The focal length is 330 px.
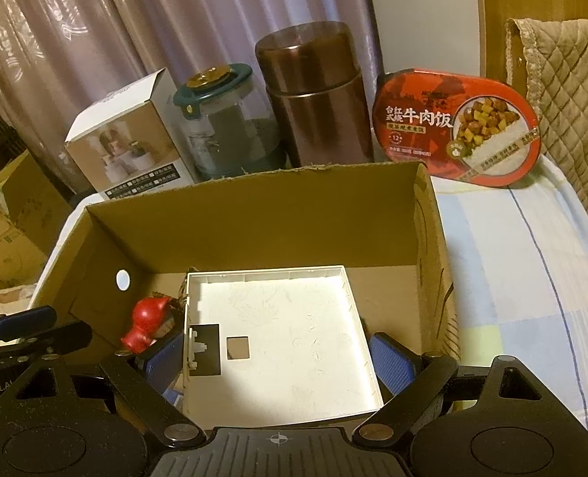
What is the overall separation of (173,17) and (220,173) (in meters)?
0.968

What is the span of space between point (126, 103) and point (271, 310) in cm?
33.2

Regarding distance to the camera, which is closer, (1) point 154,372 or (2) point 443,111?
(1) point 154,372

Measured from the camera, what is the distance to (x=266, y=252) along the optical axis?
32.8 centimetres

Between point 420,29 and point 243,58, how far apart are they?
2.502 ft

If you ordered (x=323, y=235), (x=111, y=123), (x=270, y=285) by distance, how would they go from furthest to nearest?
1. (x=111, y=123)
2. (x=323, y=235)
3. (x=270, y=285)

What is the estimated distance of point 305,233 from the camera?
0.984 ft

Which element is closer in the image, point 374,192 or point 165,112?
point 374,192

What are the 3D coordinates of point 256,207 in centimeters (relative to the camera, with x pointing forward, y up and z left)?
(28.1, 2.6, 3.2)

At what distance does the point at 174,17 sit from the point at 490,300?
4.132 ft

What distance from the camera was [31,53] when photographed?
952 millimetres

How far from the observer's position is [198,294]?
0.497ft

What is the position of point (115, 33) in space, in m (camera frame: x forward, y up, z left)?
(0.994, 0.828, 0.689)

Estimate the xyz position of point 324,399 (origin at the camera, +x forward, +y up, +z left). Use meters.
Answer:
(0.119, -0.062, -0.013)

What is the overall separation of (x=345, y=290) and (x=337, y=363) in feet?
0.130

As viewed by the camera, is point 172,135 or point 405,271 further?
point 172,135

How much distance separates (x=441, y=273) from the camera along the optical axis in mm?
166

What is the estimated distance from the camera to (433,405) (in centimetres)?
6.8

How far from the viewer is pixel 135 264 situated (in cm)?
37.9

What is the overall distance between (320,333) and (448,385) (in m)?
0.072

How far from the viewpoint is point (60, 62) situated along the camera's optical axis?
103.0 cm

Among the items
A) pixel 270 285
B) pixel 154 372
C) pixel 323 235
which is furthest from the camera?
pixel 323 235

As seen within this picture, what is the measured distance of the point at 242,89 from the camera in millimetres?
349
